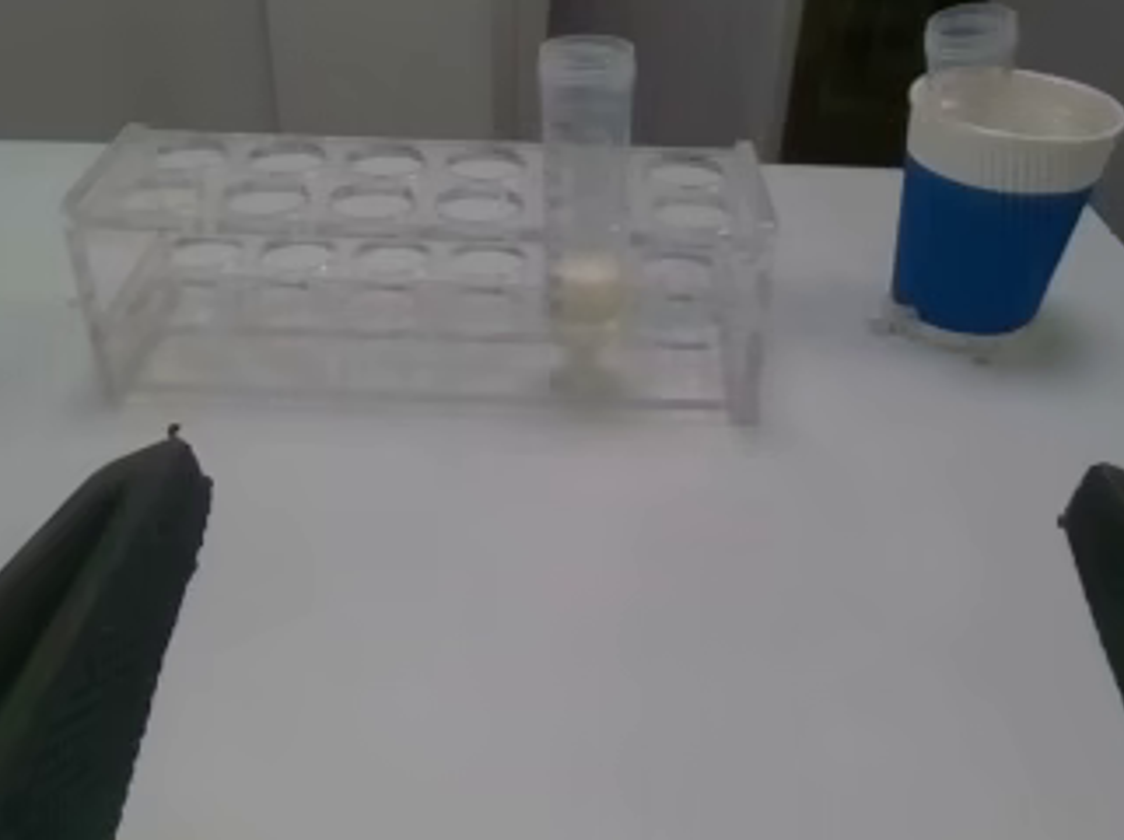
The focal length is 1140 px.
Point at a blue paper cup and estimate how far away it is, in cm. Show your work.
Position in the image: (1013, 127)
Endpoints: (996, 337), (1022, 73)
Apparent size = √((1022 - 996)² + (337 - 73)²) = 265 px
Actual size ≈ 9.9 cm
Depth = focal length × actual size / apparent size = 1140 × 9.9 / 265 = 42.6 cm
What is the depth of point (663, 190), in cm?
41.1
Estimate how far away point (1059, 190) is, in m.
0.41
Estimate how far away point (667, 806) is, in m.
0.28
